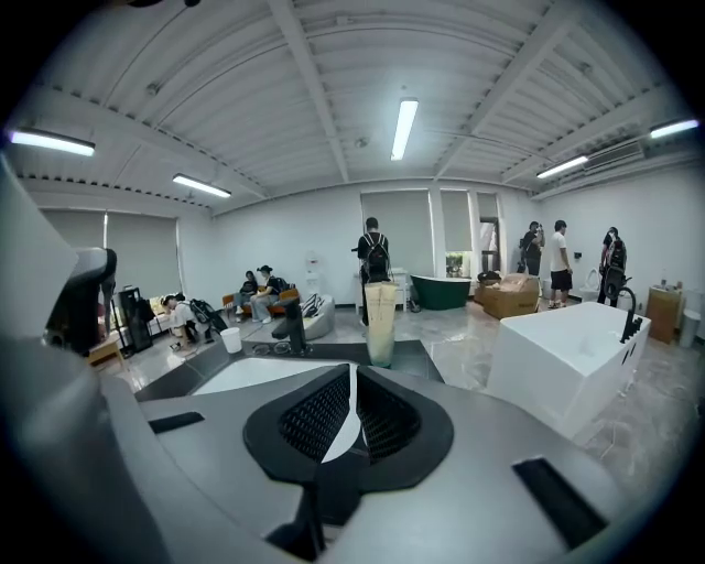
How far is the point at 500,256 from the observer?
329.6 cm

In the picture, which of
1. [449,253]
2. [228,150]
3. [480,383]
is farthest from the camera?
[449,253]

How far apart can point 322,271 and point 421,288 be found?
207.7cm

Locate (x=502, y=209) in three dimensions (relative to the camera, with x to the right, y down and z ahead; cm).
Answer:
(354.0, -178.7, 297.4)

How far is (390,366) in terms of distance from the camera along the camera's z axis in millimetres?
403

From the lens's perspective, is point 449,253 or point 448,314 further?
point 449,253

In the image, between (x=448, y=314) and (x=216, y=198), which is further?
(x=216, y=198)

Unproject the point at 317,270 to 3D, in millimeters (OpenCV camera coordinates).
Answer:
(-795, -314, 3581)

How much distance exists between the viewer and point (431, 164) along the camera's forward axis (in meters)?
2.72

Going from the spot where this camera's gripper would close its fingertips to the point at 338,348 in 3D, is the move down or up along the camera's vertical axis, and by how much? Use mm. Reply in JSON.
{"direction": "down", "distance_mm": 158}

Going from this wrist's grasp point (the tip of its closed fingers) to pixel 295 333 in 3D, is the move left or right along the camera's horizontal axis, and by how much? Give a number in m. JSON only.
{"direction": "left", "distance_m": 0.174}

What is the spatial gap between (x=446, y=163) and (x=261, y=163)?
321.9cm

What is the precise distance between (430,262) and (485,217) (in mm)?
1843

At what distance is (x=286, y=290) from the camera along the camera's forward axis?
3.51 meters

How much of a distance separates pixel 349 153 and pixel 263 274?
3.01 metres

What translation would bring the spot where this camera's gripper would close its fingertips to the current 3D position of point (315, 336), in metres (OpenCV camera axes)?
(-0.527, 0.665, 2.111)

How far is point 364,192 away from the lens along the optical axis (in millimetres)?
3312

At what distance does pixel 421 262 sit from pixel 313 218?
2.57m

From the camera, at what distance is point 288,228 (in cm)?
351.6

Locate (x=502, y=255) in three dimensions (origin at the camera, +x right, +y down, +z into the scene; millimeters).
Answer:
(3622, -727, 3225)

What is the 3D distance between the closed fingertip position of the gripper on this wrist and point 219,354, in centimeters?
64.6

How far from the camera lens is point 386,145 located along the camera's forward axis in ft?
7.14

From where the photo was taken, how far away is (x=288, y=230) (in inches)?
138.71

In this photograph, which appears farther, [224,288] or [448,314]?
[224,288]

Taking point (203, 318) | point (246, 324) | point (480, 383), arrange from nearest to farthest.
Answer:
point (480, 383) → point (203, 318) → point (246, 324)

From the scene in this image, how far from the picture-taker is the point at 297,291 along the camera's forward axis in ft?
12.16

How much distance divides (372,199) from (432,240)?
5.201 feet
